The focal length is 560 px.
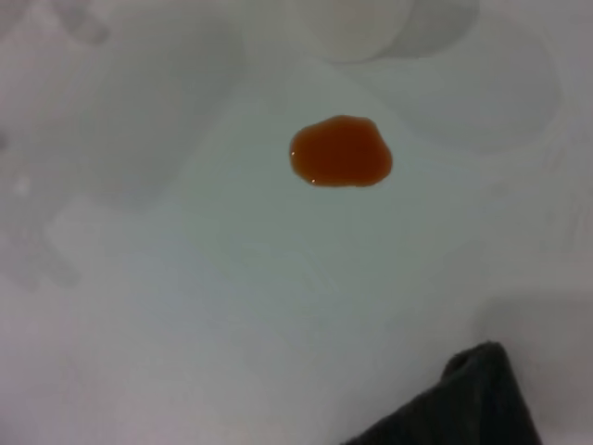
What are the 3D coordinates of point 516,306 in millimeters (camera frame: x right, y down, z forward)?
(87, 33, 229)

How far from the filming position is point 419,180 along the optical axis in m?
0.246

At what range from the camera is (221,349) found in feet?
0.756

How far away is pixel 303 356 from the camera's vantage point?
0.228 m

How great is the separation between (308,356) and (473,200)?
3.80 inches

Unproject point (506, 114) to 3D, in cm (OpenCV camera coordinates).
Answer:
(9.1, -4.9, 25.1)

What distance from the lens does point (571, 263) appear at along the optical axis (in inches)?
9.15

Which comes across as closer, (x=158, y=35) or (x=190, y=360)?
(x=190, y=360)

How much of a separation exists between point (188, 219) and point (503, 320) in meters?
0.139

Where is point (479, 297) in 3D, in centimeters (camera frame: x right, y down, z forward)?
(7.2, 3.0, 23.1)

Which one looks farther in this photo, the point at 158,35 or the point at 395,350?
the point at 158,35

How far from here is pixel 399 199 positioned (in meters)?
0.244

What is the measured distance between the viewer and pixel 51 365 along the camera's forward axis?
0.762ft

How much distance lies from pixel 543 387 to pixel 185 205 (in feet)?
0.539

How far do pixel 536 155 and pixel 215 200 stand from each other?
0.142 m

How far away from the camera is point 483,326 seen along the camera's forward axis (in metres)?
0.227

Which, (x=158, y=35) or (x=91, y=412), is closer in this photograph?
(x=91, y=412)

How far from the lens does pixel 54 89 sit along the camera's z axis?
0.267 meters

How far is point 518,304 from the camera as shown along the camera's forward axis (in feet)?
0.752

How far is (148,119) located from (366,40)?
10.8cm

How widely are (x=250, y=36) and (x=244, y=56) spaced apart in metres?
0.011
